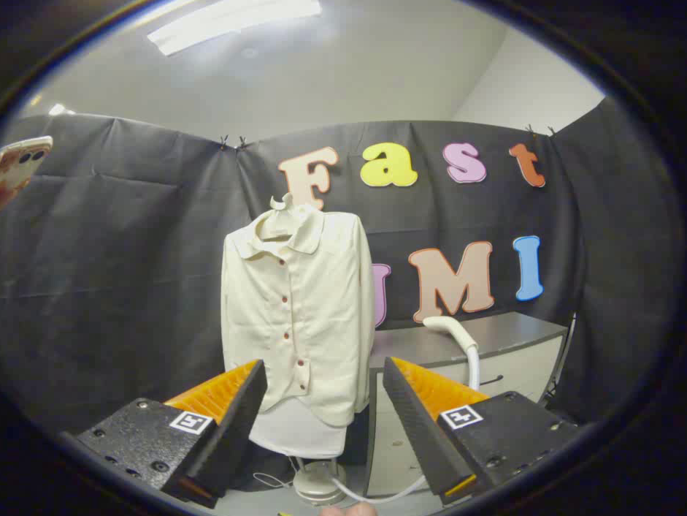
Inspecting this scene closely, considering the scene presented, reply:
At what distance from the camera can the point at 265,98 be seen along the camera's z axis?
4.200 feet

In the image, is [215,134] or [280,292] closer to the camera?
[280,292]

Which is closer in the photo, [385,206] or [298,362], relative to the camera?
[298,362]

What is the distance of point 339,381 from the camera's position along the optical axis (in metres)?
0.490

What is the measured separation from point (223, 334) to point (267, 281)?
0.237 metres

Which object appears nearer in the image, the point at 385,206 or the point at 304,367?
the point at 304,367

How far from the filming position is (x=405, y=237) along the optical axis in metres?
0.904

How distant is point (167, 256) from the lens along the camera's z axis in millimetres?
636

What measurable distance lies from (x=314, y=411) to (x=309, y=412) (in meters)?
0.013

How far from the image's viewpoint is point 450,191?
900mm

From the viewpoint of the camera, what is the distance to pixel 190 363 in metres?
0.600

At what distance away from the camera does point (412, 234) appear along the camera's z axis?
35.48 inches

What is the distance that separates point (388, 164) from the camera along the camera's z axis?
0.935 metres

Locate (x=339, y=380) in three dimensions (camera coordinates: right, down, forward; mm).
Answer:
(-4, 327, 491)

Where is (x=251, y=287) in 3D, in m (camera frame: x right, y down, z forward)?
(-0.241, 0.088, 0.590)

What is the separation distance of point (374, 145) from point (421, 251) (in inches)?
22.29

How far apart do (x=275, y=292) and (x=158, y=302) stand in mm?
413
